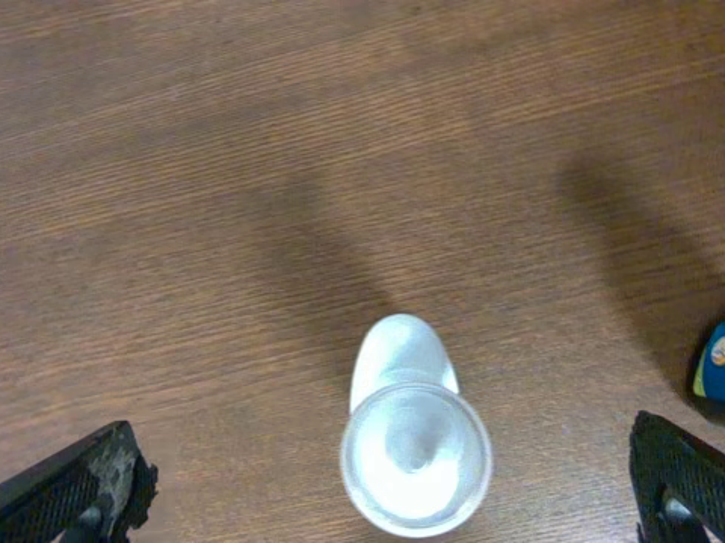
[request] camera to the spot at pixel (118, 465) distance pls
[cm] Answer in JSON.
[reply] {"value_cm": 8.8}
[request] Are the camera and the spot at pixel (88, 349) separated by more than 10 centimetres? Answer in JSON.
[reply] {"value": true}
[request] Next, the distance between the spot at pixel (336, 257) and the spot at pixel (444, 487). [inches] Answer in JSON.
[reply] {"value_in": 5.7}
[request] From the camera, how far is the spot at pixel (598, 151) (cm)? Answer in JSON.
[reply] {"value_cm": 24.2}
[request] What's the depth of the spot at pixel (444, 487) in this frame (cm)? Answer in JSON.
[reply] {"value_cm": 11.2}
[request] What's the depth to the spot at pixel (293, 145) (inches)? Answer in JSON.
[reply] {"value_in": 9.9}
